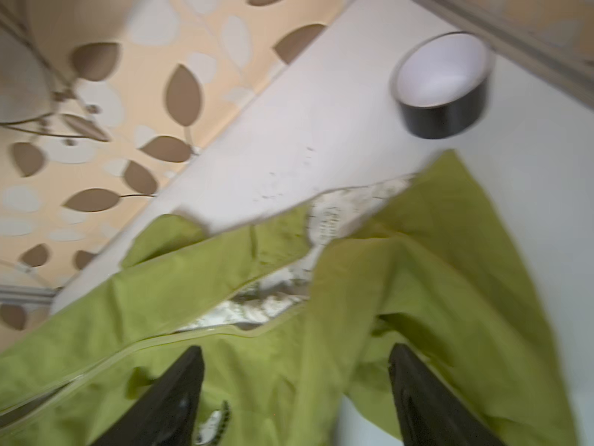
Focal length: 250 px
measured distance pixel 261,45 to pixel 221,20 (meters) = 0.077
pixel 532,277 distance to camera (meters) = 0.199
pixel 117,204 camera range (meters) = 0.616
